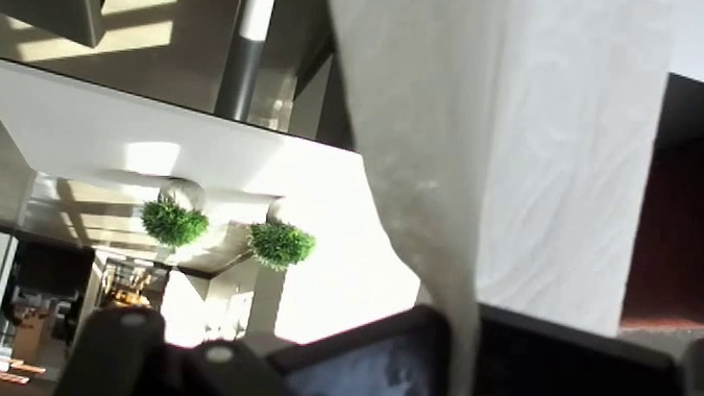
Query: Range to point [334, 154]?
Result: 116.1 centimeters
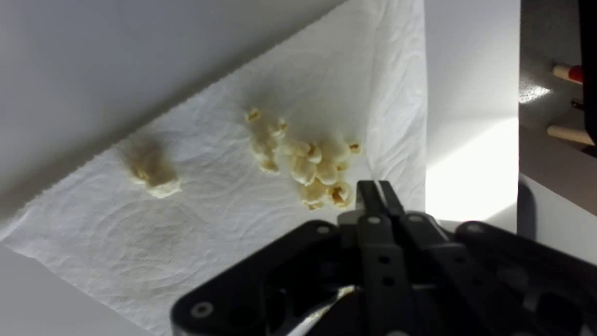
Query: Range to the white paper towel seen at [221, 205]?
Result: 19.2 centimeters
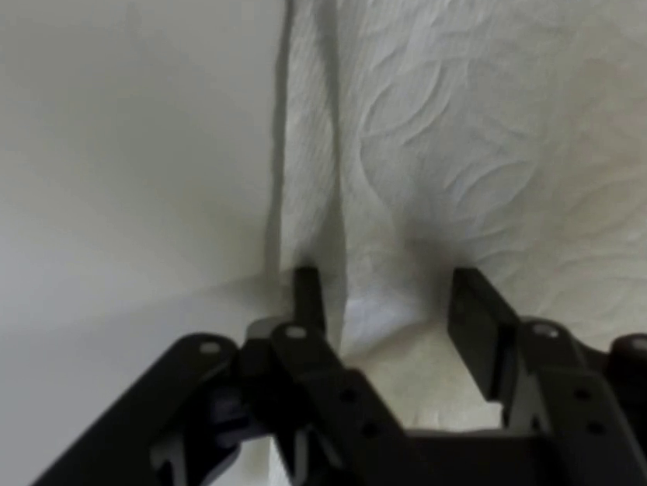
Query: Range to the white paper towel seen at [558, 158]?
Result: 16.4 centimeters
